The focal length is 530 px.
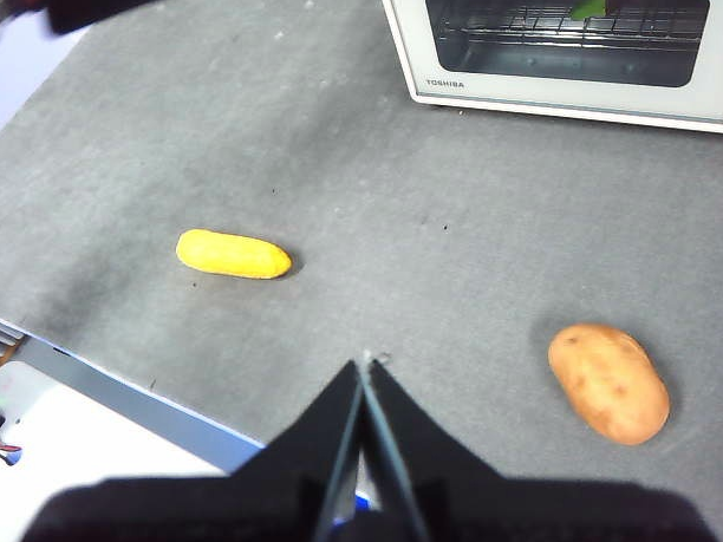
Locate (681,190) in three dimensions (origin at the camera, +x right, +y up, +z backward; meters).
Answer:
(0.282, 0.071, -0.471)

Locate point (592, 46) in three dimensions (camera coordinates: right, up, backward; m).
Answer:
(0.212, 0.207, -0.490)

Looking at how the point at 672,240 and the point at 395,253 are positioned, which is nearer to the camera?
the point at 672,240

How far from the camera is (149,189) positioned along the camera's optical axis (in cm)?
68.6

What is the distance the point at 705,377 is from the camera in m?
0.394

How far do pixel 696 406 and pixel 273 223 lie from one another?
16.87 inches

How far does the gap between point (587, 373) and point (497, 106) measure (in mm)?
296

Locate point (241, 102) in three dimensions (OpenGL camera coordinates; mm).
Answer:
(-161, 228, -719)

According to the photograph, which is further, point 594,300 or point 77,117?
point 77,117

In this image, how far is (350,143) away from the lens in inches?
24.46

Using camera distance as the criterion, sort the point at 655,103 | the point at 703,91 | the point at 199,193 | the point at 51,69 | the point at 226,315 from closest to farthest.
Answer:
1. the point at 703,91
2. the point at 655,103
3. the point at 226,315
4. the point at 199,193
5. the point at 51,69

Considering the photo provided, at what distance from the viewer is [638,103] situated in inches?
18.57

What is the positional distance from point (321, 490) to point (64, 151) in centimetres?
85.2

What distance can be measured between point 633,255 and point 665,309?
5.4 centimetres

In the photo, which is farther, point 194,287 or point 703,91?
point 194,287

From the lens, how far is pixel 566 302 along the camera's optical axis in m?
0.453

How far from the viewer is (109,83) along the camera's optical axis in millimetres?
837

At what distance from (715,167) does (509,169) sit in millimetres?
177

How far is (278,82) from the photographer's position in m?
0.717

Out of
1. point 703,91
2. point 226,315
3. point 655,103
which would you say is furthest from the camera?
point 226,315

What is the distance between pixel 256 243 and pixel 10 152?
53.9 cm

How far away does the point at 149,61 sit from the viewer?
83.5 centimetres

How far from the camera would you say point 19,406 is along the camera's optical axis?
1.848 feet
